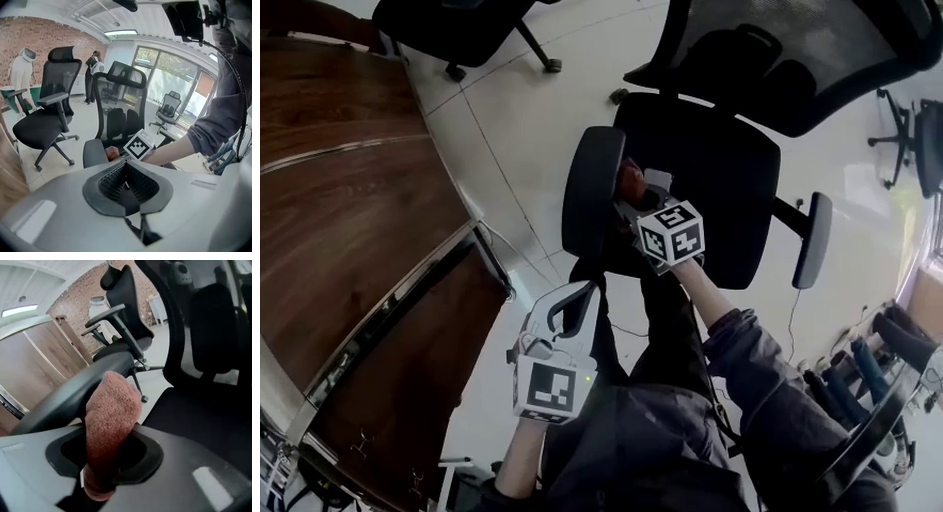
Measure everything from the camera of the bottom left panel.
Q: Estimate how far from the lens the point at (x=80, y=359) is. I need it in centimetres. Return JSON.
A: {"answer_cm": 76.1}
Q: Range to the point at (x=82, y=366) (centimetres)? Return JSON.
A: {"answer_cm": 77.3}
Q: Along the viewing direction, how far away is the point at (x=65, y=340) (centimetres)? Return JSON.
A: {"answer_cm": 59.1}
